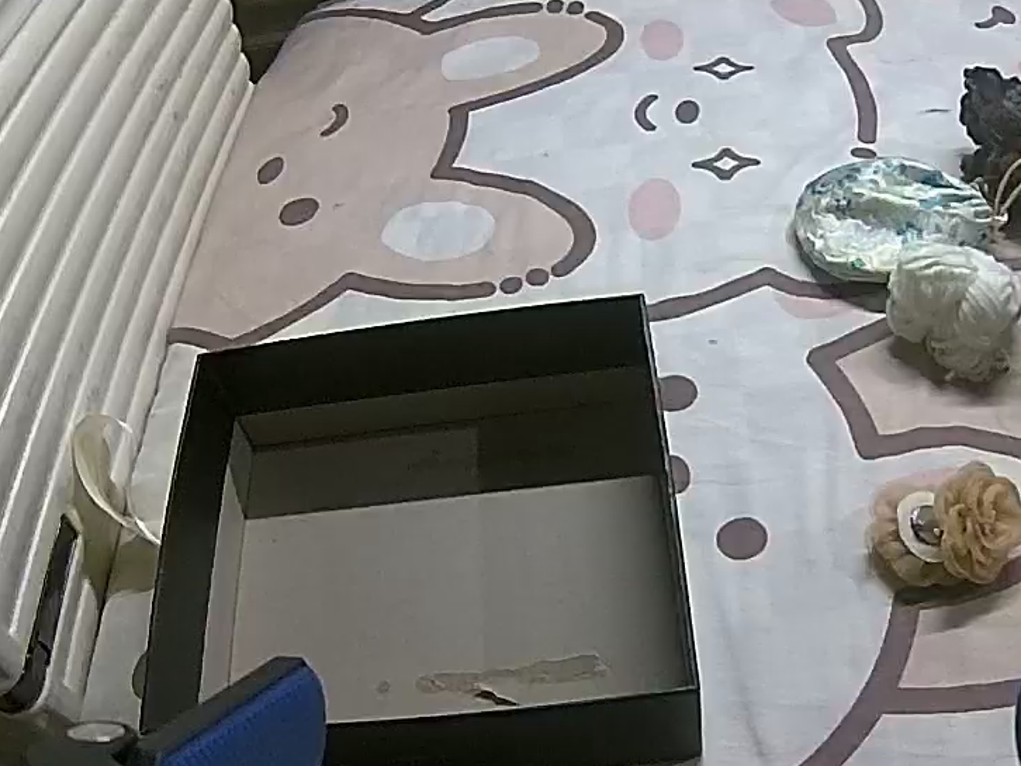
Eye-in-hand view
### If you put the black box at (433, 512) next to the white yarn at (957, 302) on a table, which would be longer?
The black box.

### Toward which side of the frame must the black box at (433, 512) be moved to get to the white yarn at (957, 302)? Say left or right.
Right.

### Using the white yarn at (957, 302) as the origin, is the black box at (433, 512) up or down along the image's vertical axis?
Down.

